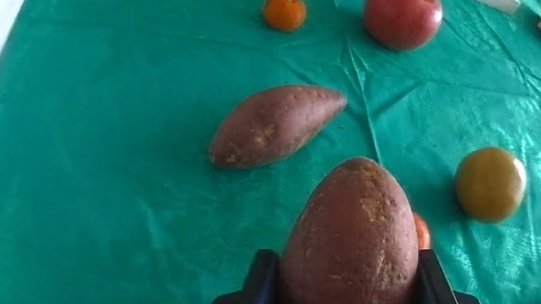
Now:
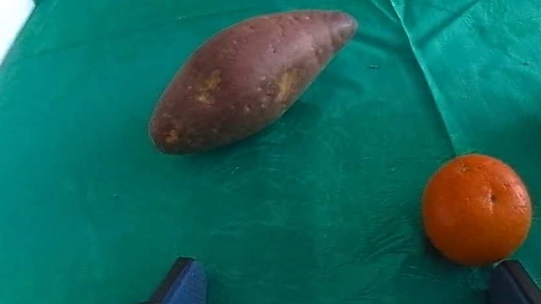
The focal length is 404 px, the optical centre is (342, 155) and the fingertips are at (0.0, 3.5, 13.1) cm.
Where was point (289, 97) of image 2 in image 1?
[301, 145]
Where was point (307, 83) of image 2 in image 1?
[312, 137]
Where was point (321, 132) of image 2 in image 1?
[310, 169]
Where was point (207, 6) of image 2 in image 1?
[222, 33]
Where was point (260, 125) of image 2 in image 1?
[279, 159]
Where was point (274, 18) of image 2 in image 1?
[305, 91]
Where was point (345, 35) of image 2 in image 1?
[339, 109]
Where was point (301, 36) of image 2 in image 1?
[320, 110]
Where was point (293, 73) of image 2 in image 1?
[311, 132]
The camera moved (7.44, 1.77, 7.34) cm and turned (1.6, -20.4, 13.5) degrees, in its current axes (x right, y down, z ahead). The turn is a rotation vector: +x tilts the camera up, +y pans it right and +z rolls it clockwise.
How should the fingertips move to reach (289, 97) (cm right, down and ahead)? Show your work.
Same point in image 1: (301, 145)
Lens distortion: small
Corrected for the turn = (301, 145) rotated by (-1.6, 20.4, -13.5) degrees = (446, 149)
Parallax in x = 446 - 289 = 157 px
Pixels from centre = 446 - 342 = 104 px
Depth = (focal length × move right - pixels from centre × move ahead) / parallax = (404 × 7.44 - 104 × 7.34) / 157 = (3005.76 - 763.36) / 157 = 2242.4 / 157 = 14.3 cm
Right of the camera = (x - centre x) × depth / focal length = (289 - 342) × 14.3 / 404 = -1.9 cm
Down from the camera = (y - centre y) × depth / focal length = (97 - 155) × 14.3 / 404 = -2.1 cm
From the fingertips = (right, down, depth) - fingertips = (-1.9, -2.1, 14.3) - (0.0, 3.5, 13.1) = (-1.9, -5.6, 1.2) cm
Between the fingers? no
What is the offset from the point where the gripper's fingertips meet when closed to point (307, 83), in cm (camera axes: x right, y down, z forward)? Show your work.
Same point in image 1: (312, 137)
Lens distortion: small
Corrected for the turn = (312, 137) rotated by (-1.6, 20.4, -13.5) degrees = (455, 138)
Parallax in x = 455 - 307 = 148 px
Pixels from centre = 455 - 342 = 113 px
Depth = (focal length × move right - pixels from centre × move ahead) / parallax = (404 × 7.44 - 113 × 7.34) / 148 = (3005.76 - 829.42) / 148 = 2176.34 / 148 = 14.7 cm
Right of the camera = (x - centre x) × depth / focal length = (307 - 342) × 14.7 / 404 = -1.3 cm
Down from the camera = (y - centre y) × depth / focal length = (83 - 155) × 14.7 / 404 = -2.6 cm
From the fingertips = (right, down, depth) - fingertips = (-1.3, -2.6, 14.7) - (0.0, 3.5, 13.1) = (-1.3, -6.1, 1.6) cm
Between the fingers? no
